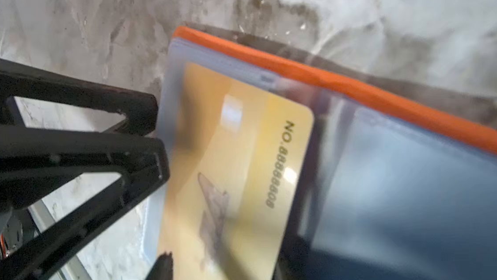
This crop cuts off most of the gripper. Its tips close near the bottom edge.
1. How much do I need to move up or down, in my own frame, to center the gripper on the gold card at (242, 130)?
up by 1.5 in
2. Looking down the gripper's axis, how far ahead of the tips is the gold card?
roughly 0.7 in
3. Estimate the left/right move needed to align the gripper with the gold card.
right by 0.3 in
